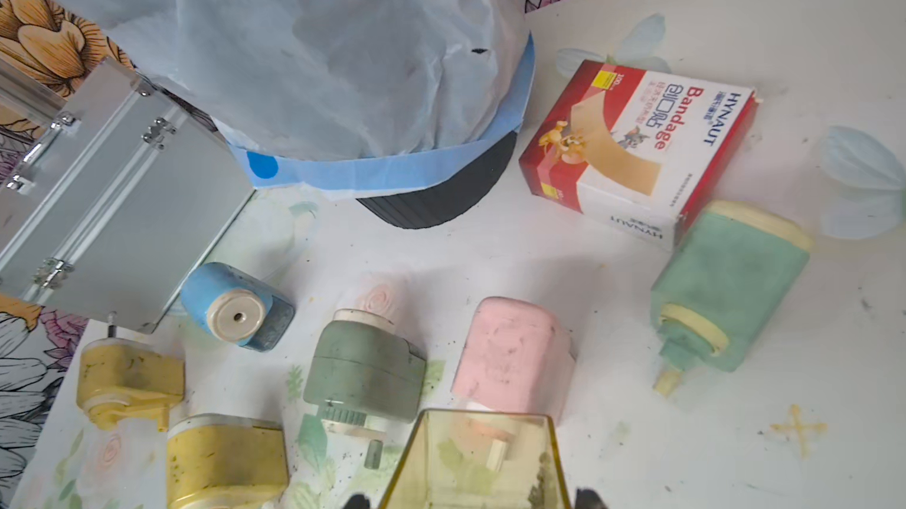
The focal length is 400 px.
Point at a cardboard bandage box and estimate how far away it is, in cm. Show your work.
Pixel: (638, 145)
Edge pixels: (551, 110), (723, 171)
Size in pixels = √((723 - 551)² + (171 - 110)²) = 182 px
Physical size ≈ 13.2 cm
Depth = focal length × physical size / size in pixels = 400 × 13.2 / 182 = 29.0 cm
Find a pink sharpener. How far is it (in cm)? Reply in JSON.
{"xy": [512, 354], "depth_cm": 22.7}
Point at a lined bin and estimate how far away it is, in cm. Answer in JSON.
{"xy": [342, 66], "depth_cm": 21.8}
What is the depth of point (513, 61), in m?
0.269
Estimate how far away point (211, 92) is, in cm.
21.9
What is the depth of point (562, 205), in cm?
33.7
